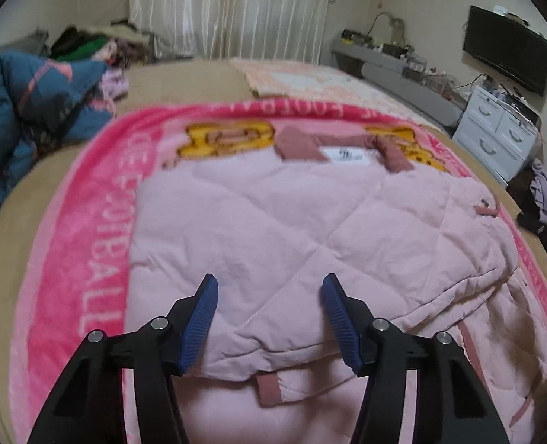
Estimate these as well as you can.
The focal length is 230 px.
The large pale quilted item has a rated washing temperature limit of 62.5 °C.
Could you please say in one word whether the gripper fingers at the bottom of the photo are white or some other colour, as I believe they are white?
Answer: Black
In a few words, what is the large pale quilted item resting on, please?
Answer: On pink patterned fabric
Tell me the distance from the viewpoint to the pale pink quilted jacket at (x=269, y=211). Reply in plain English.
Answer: Looking through the camera, the pale pink quilted jacket at (x=269, y=211) is about 0.169 m away.
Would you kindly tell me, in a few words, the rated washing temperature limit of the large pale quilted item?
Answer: 62.5 °C
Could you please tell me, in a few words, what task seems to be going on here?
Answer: Handling or folding fabric
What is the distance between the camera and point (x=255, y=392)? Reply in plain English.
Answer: From the viewpoint of this photo, point (x=255, y=392) is 0.116 m away.
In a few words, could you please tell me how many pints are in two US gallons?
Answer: 16 pints
